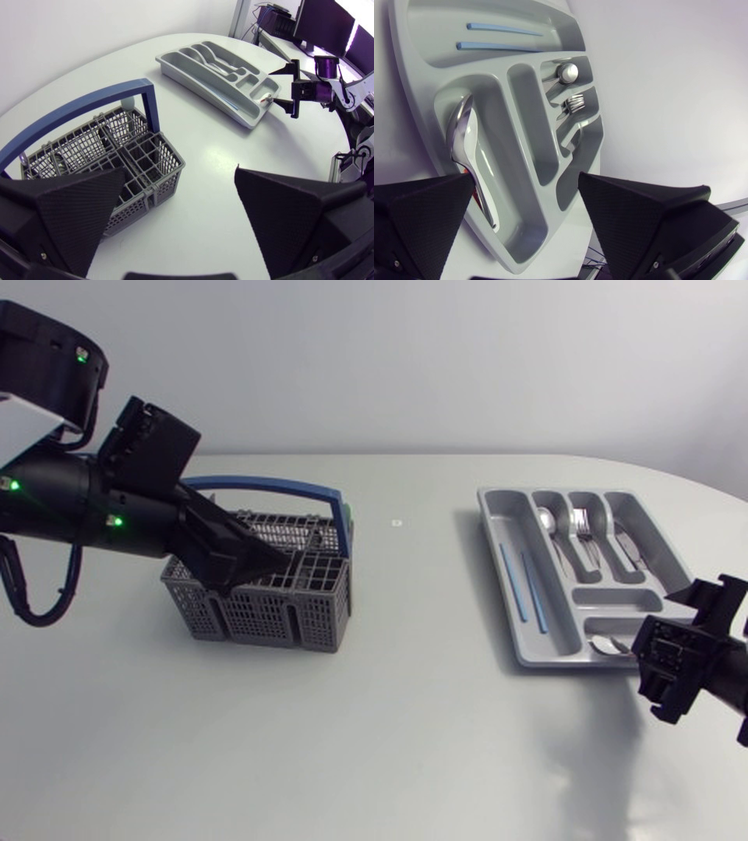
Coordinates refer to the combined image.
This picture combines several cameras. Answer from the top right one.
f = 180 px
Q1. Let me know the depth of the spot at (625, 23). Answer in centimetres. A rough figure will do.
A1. 48 centimetres

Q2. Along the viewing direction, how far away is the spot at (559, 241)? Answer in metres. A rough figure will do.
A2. 0.31 metres

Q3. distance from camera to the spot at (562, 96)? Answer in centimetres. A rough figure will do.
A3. 28 centimetres

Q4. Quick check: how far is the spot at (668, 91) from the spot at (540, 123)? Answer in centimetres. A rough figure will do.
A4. 57 centimetres

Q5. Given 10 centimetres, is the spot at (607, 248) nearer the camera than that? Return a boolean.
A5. true

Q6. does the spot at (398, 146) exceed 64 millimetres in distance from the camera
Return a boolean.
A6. true

